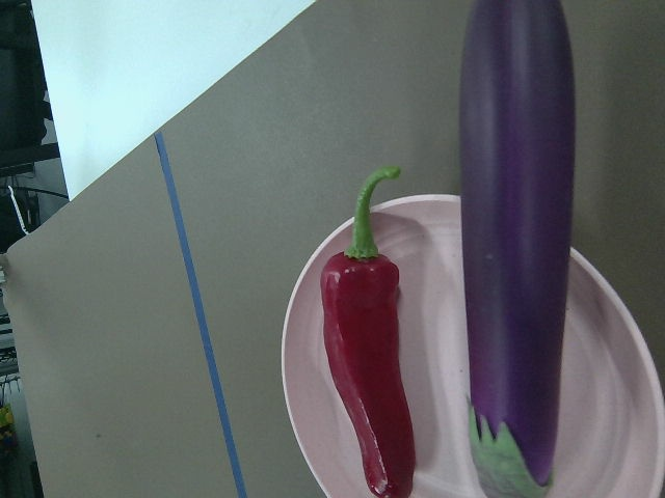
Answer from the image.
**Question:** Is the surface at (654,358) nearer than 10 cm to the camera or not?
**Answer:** nope

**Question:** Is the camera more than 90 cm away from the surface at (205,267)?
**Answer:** nope

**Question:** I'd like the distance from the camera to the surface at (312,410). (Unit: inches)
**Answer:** ~12 in

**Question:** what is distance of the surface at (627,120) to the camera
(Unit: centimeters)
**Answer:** ~21 cm

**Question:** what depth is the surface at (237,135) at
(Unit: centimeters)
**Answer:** ~36 cm

